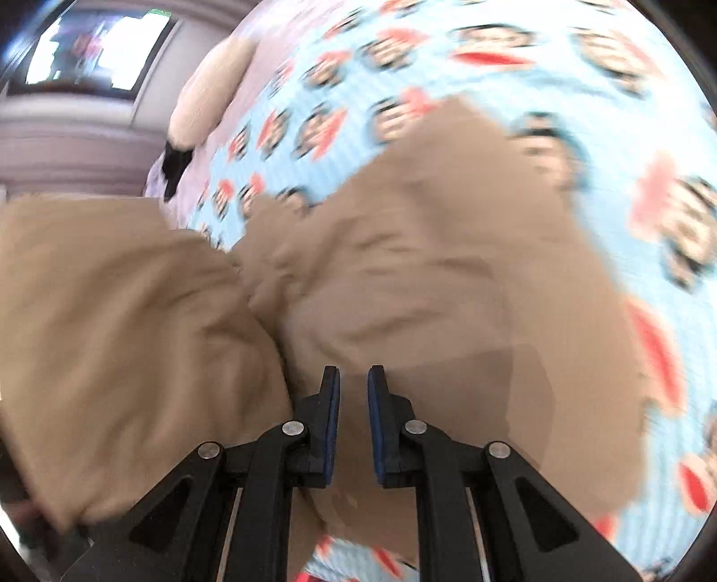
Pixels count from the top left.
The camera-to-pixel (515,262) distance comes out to 142 mm.
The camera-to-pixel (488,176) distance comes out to 149 mm.
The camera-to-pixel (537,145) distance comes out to 130 mm.
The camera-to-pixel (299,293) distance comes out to 209 mm.
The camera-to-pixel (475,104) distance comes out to 153 mm.
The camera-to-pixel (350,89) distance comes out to 240 mm.
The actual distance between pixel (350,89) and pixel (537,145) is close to 215 mm.
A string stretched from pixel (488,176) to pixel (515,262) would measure 59 mm.
